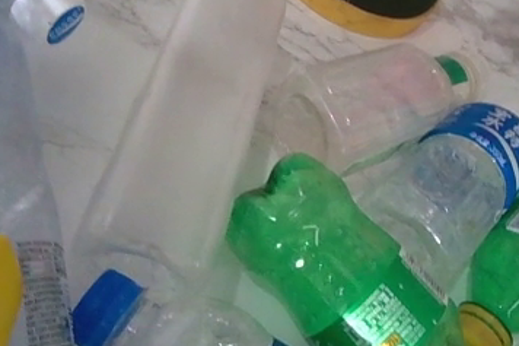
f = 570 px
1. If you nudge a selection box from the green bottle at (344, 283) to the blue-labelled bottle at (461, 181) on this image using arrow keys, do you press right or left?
right
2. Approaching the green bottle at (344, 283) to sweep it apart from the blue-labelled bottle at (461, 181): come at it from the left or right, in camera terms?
right
